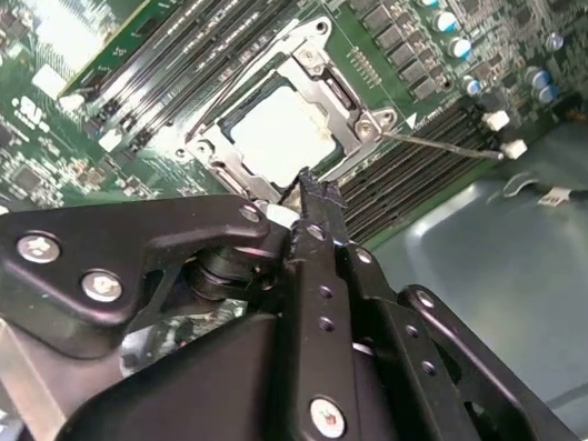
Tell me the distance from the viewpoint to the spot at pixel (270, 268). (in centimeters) approx. 11.2cm
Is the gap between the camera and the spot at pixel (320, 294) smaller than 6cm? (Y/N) N
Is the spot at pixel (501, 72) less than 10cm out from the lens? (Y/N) N
